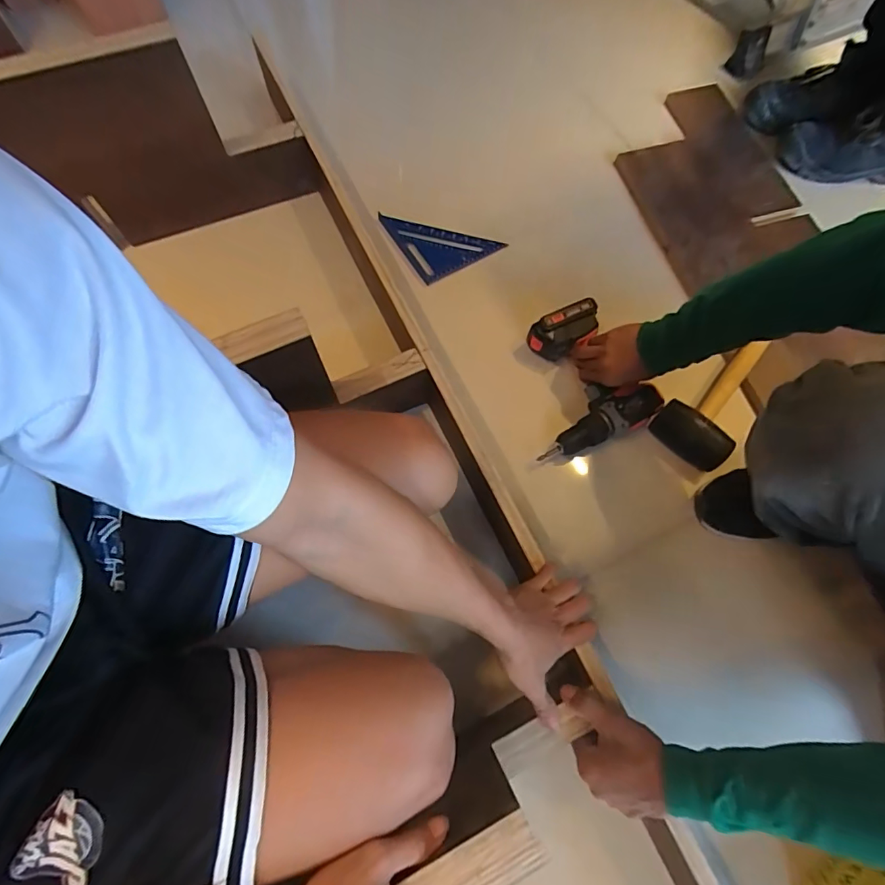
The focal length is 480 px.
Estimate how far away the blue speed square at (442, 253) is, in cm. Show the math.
Endpoints: (378, 215), (506, 247)
Real span ≈ 25.1 cm
Span in pixels = sqrt((506 - 378)^2 + (247 - 215)^2) = 132 px
Depth = focal length * real span / span in pixels = 480 * 25.1 / 132 = 91.3 cm
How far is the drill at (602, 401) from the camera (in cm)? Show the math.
Endpoints: (536, 461), (663, 397)
Real span ≈ 23.0 cm
Span in pixels = sqrt((663 - 536)^2 + (461 - 397)^2) = 142 px
Depth = focal length * real span / span in pixels = 480 * 23.0 / 142 = 77.7 cm
